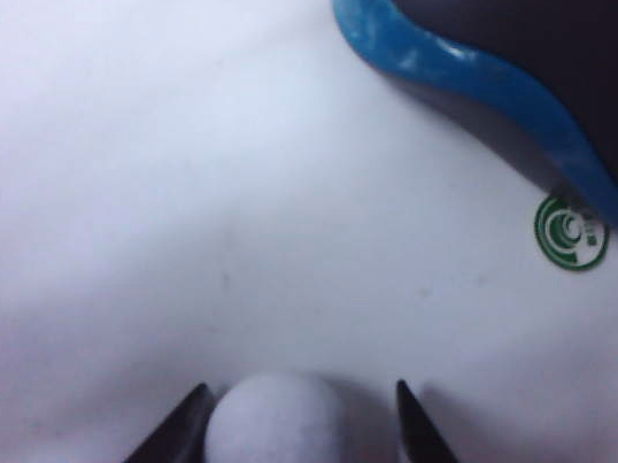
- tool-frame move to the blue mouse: Right 4 cm, up 6 cm, forward 2 cm
